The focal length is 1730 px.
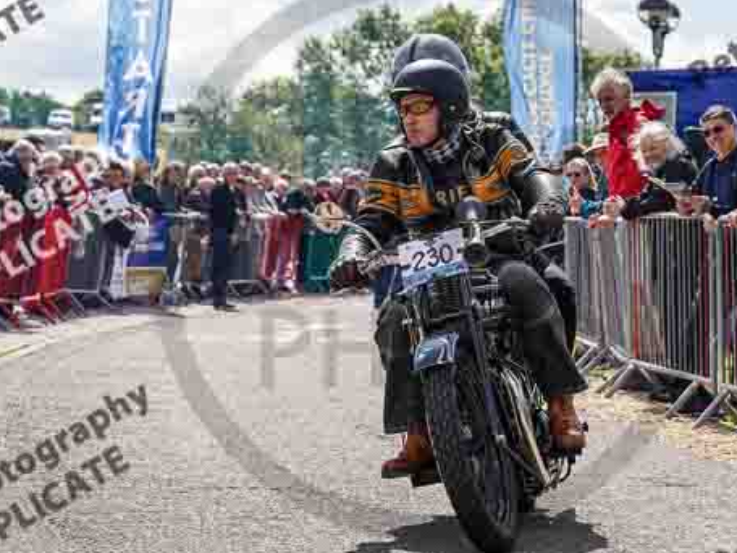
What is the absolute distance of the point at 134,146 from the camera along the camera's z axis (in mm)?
24172

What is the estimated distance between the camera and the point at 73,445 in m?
9.40

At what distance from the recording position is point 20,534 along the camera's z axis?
6.73 meters

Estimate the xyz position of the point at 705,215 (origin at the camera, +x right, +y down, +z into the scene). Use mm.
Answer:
(2088, -375, 10619)

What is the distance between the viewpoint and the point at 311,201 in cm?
3143

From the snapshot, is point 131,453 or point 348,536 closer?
point 348,536

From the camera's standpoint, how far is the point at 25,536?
6702 mm

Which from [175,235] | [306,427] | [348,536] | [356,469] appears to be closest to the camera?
[348,536]

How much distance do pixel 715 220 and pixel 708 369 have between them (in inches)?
38.1

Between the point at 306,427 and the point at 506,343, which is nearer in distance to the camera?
the point at 506,343

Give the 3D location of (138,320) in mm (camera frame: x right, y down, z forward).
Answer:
(-2694, 519, 20331)

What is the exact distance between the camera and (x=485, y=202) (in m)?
7.29

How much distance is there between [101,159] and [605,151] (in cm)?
1106

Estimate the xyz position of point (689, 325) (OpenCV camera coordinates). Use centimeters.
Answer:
(207, 32, 1108)

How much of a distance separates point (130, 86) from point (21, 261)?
627 cm

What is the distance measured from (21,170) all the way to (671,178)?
8.46m

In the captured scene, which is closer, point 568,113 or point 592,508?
point 592,508

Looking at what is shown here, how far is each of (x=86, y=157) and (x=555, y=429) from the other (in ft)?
56.5

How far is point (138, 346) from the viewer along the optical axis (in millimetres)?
16468

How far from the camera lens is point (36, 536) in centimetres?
670

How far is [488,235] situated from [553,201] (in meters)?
0.31

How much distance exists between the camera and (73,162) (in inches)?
839

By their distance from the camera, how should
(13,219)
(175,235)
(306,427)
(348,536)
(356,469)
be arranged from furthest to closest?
(175,235), (13,219), (306,427), (356,469), (348,536)
